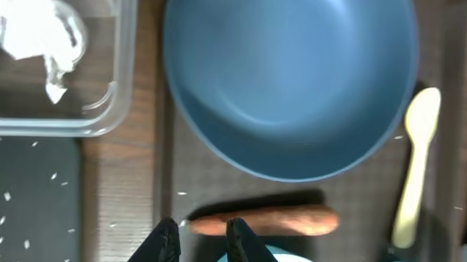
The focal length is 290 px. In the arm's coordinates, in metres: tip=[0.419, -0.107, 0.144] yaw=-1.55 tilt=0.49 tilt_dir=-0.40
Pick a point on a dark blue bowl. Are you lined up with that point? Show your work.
Dark blue bowl: pixel (291, 45)
Where the gripper would land: (161, 169)
Gap right in the image ≈ 0.114 m
Gap up in the image ≈ 0.112 m
Image right, in the arm's axes = (cos(yaw), sin(yaw)) = (cos(-1.55), sin(-1.55)) = (0.021, -1.000)
Image up, in the arm's axes = (-sin(yaw), cos(yaw)) = (1.000, 0.021)
Move = gap right × image right + gap up × image up = 0.114 × (0.021, -1.000) + 0.112 × (1.000, 0.021) = (0.114, -0.112) m
Target = tip + move = (0.419, -0.107) + (0.114, -0.112) = (0.533, -0.219) m
Distance to move = √(0.114² + (-0.112)²) = 0.160 m
Lined up (within 0.02 m)? 0.160 ≥ 0.02, so no
